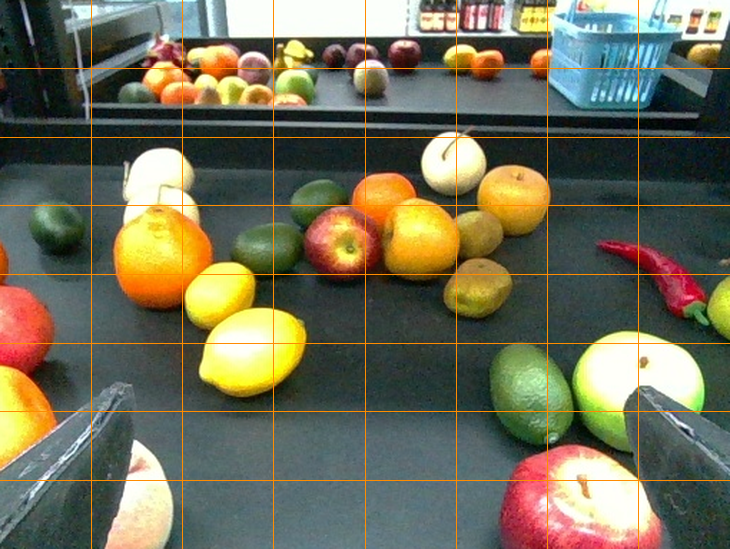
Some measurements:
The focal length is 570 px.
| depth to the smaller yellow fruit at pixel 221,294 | 53.4 cm |
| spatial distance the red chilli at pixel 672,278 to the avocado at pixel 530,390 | 28.6 cm |
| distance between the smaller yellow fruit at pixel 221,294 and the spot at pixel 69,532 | 46.8 cm |
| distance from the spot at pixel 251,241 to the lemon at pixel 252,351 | 19.8 cm |
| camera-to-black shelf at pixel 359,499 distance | 39.6 cm |
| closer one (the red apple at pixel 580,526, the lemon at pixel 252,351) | The red apple |
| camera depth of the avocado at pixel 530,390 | 42.8 cm |
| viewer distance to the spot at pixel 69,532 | 7.6 cm |
